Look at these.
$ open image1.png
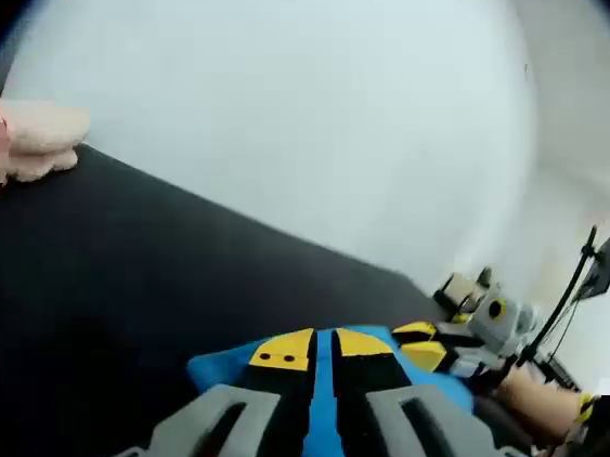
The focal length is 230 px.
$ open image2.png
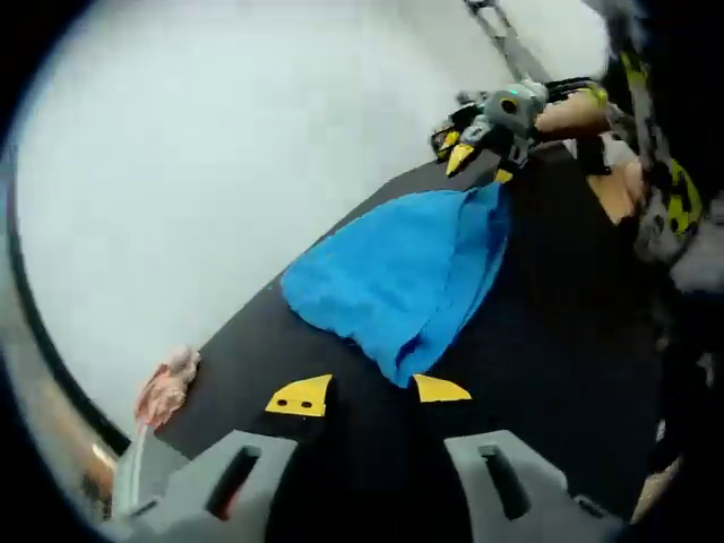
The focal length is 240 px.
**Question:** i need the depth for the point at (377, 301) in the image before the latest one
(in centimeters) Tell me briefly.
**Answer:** Close to 41.7 centimetres.

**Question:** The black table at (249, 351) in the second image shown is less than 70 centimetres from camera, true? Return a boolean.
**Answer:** true

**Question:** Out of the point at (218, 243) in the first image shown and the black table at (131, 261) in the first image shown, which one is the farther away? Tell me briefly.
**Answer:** Probably the point at (218, 243) in the first image shown.

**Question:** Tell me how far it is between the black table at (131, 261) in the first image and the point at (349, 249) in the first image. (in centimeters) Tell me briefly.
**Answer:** approx 53.1 centimetres

